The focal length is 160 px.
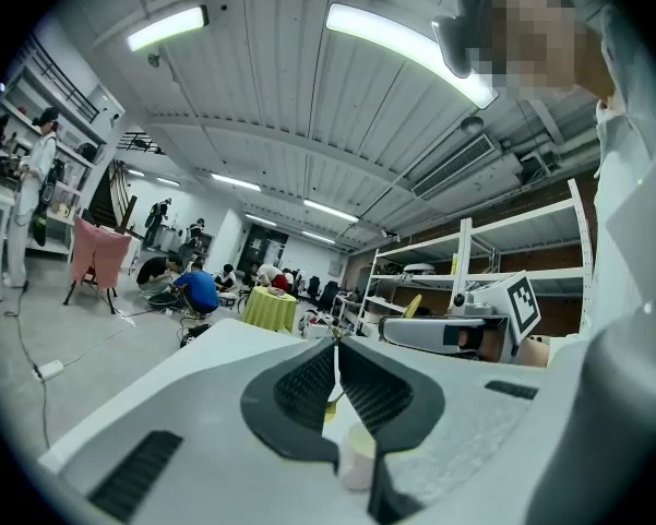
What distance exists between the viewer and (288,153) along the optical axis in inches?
100.68

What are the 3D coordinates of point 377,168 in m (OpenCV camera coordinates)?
(0.730, -1.407, 2.199)

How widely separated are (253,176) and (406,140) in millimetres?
3564

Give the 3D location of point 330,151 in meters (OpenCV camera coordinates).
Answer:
(0.023, -1.619, 2.115)

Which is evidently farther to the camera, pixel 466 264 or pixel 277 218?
pixel 277 218

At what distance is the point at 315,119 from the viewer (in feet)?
5.681

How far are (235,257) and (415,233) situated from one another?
18.265ft

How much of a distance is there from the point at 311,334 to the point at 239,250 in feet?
14.373

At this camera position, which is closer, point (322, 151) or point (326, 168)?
point (322, 151)

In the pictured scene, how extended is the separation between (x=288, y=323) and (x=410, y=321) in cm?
217.0

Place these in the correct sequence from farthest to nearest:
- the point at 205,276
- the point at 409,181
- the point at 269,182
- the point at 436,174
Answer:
the point at 269,182 > the point at 409,181 > the point at 205,276 > the point at 436,174

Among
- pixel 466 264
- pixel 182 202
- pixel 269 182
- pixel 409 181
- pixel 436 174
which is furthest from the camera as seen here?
pixel 182 202

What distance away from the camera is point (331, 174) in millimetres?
2857

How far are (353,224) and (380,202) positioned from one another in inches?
48.83

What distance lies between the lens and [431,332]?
0.446 feet

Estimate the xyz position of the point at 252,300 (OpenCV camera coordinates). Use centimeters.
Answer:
(-94.8, 48.4, 196.1)

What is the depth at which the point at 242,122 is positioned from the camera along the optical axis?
1.943 m

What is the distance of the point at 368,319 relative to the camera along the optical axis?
305.5cm

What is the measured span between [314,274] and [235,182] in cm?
335.8

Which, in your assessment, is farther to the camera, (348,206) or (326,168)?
(348,206)

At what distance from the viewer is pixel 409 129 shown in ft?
4.802

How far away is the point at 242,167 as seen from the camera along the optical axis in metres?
3.356

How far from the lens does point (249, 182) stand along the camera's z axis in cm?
316.2
